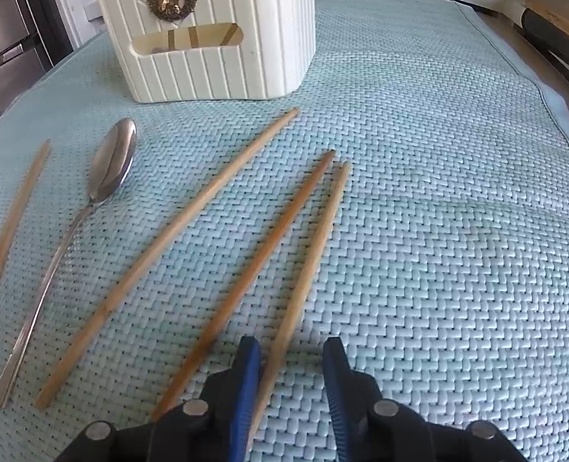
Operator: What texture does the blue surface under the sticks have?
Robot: It has a woven, bumpy texture.
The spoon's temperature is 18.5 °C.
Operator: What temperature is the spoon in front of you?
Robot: 18.5 °C
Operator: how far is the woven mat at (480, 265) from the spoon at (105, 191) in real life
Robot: About 9 in
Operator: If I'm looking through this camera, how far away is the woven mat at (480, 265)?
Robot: About 6 in
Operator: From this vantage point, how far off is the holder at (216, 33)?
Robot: About 8 in
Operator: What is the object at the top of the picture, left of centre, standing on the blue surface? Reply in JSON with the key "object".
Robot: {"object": "white ribbed holder"}
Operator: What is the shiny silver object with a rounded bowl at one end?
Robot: It is a metal spoon.
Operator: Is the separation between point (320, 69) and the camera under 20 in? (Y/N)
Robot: Y
